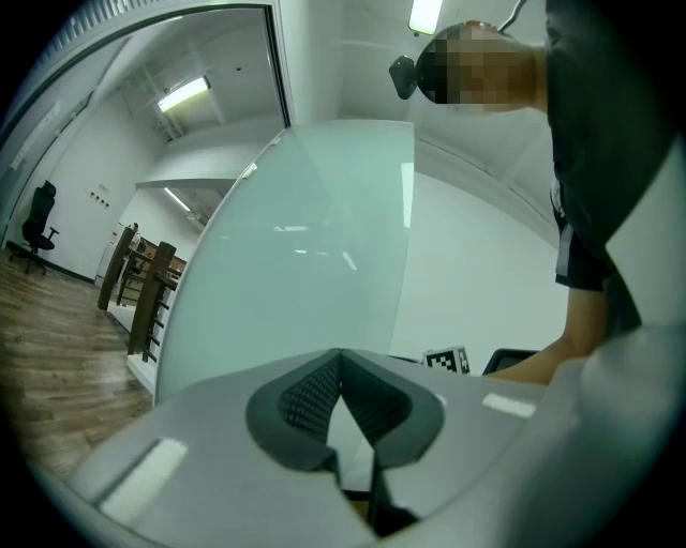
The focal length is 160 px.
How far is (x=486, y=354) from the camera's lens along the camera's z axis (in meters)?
0.675

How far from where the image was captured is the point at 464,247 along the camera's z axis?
88.9 centimetres

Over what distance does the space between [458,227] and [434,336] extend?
737mm

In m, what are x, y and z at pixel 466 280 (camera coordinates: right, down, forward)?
(0.727, 0.052, 0.816)

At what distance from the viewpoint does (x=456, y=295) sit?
784mm

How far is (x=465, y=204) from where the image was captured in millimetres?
1016

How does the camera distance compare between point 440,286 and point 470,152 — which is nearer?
point 440,286

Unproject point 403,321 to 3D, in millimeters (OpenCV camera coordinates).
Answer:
(290, 238, 732)

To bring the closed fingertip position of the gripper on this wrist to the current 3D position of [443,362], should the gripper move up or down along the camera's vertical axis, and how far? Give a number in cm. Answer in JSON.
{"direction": "down", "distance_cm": 12.4}

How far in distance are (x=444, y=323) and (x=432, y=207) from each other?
2.483 ft

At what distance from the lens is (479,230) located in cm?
94.6

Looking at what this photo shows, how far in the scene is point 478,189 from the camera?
55.19 inches

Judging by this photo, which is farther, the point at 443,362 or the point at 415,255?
the point at 415,255

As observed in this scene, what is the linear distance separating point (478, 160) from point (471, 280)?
1.916m

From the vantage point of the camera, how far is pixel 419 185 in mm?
1035

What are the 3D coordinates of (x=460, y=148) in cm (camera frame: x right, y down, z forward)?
(146.2, -155.4, 145.6)

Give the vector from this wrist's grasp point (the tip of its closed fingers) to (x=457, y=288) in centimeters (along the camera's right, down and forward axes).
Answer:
(63.3, 3.8, 68.9)

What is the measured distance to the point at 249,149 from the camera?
133.7 centimetres

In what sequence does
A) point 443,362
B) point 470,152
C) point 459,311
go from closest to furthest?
point 443,362 → point 459,311 → point 470,152

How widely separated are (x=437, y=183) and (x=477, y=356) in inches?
48.20

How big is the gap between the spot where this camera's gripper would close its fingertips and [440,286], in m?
0.861

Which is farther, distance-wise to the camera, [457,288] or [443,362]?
[457,288]

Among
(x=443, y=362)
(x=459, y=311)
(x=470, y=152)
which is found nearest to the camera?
(x=443, y=362)

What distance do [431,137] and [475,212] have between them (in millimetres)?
1285

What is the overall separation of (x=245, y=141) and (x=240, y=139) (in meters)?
0.134

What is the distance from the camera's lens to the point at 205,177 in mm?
1225
